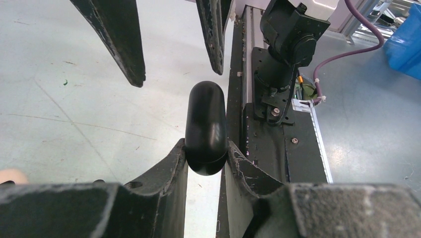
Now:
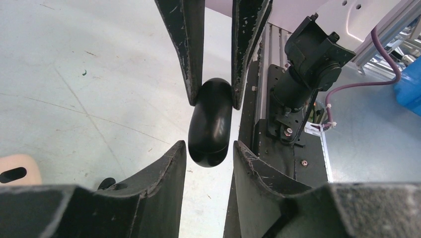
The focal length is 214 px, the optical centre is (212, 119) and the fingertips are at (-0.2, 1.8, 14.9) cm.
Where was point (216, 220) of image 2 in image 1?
[209, 207]
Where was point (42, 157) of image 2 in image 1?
[31, 169]
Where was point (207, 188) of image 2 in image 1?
[198, 178]
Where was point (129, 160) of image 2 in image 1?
[118, 161]
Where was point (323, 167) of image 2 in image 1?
[315, 142]
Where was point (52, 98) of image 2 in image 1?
[36, 111]
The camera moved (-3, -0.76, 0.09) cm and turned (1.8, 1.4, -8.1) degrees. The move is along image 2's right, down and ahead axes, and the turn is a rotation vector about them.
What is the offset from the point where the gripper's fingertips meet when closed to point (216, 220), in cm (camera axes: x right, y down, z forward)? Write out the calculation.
Match in image 1: (209, 207)
Lens distortion: small
Without the rotation = (209, 207) rotated by (-1.8, -1.4, 8.1) degrees = (191, 213)
Shift in x = 191 - 216 = -25 px
Pixels from centre = 191 - 212 = -21 px
Depth = (focal length * move right - pixels from centre * move ahead) / shift = (214 * (-3) - (-21) * 0.09) / (-25) = (-642 - (-1.89)) / (-25) = -640.11 / (-25) = 25.6 cm
Right of the camera ≈ 0.6 cm
Down from the camera ≈ 12.2 cm
Offset = (right, down, depth) - fingertips = (0.6, 12.2, 25.6) - (-0.2, 1.8, 14.9) = (0.8, 10.4, 10.7) cm
If I closed now, would that point be between the fingertips? no
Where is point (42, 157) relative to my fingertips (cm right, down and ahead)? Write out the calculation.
Match in image 1: (31, 169)
Lens distortion: small
Without the rotation = (31, 169) rotated by (-1.8, -1.4, 8.1) degrees = (15, 150)
Shift in x = 15 - 42 = -27 px
Pixels from centre = 15 - 212 = -197 px
Depth = (focal length * move right - pixels from centre * move ahead) / shift = (214 * (-3) - (-197) * 0.09) / (-27) = (-642 - (-17.73)) / (-27) = -624.27 / (-27) = 23.1 cm
Right of the camera ≈ -18.6 cm
Down from the camera ≈ 4.2 cm
Offset = (right, down, depth) - fingertips = (-18.6, 4.2, 23.1) - (-0.2, 1.8, 14.9) = (-18.4, 2.4, 8.2) cm
If I closed now, would that point be between the fingertips? no
